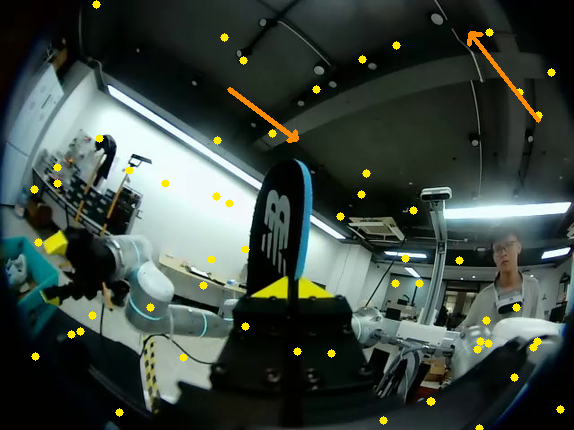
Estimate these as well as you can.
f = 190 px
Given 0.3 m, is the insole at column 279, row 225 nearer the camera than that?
yes

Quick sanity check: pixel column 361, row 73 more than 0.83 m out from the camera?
yes

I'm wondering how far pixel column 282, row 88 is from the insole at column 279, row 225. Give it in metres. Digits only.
2.73

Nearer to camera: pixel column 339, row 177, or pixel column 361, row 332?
pixel column 361, row 332

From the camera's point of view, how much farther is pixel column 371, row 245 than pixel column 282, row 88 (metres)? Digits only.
2.82

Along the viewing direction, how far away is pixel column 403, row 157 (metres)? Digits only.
2.55

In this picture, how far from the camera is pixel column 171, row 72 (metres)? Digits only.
2.15

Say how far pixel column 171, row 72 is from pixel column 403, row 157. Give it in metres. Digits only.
4.25

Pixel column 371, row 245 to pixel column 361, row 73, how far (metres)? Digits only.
4.64

